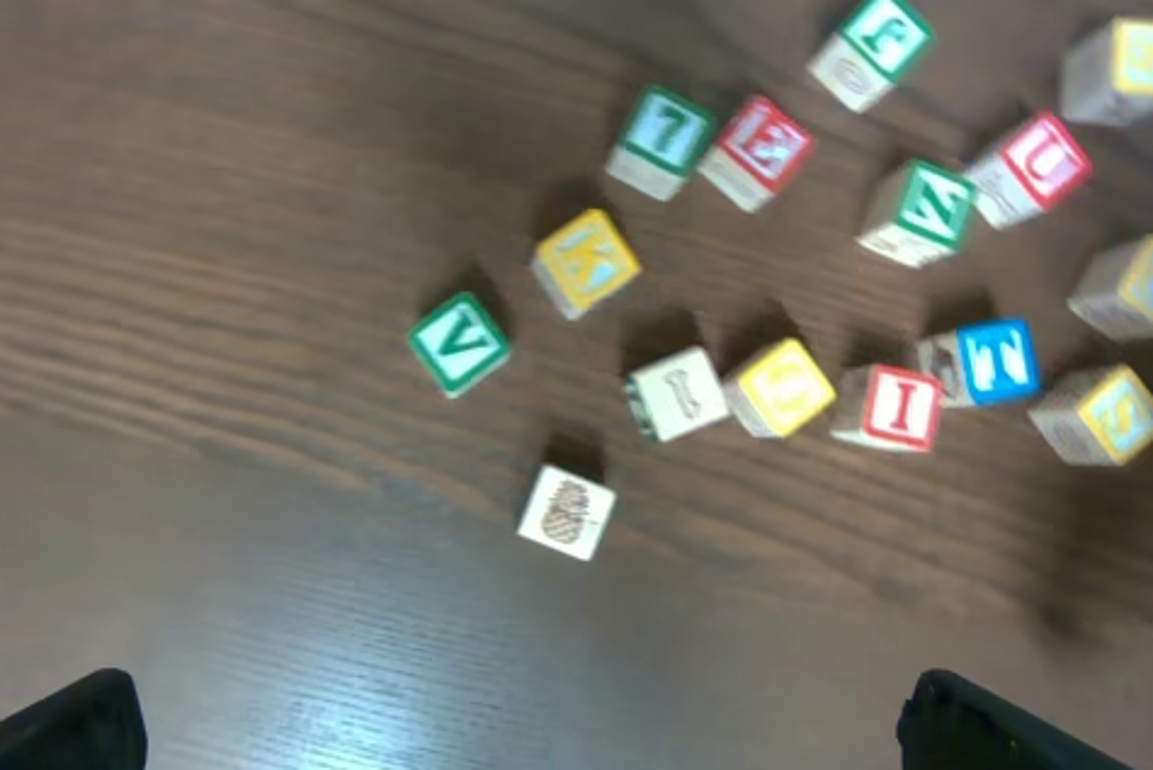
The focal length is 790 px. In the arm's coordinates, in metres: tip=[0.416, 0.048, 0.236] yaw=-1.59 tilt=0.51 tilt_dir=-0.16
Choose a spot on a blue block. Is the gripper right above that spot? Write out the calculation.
Blue block: pixel (996, 365)
Going straight down, the gripper lands at: (466, 541)
Error right in the picture ≈ 0.216 m
Error up in the picture ≈ 0.076 m
Picture right, in the arm's axes = (cos(yaw), sin(yaw)) = (cos(-1.59), sin(-1.59)) = (-0.019, -1.000)
Picture up, in the arm's axes = (-sin(yaw), cos(yaw)) = (1.000, -0.019)
Move = error right × picture right + error up × picture up = 0.216 × (-0.019, -1.000) + 0.076 × (1.000, -0.019) = (0.072, -0.217) m
Goal = tip + move = (0.416, 0.048) + (0.072, -0.217) = (0.488, -0.169) m
Length of the move = √(0.072² + (-0.217)²) = 0.229 m
Lined up (within 0.02 m)? 0.229 ≥ 0.02, so no
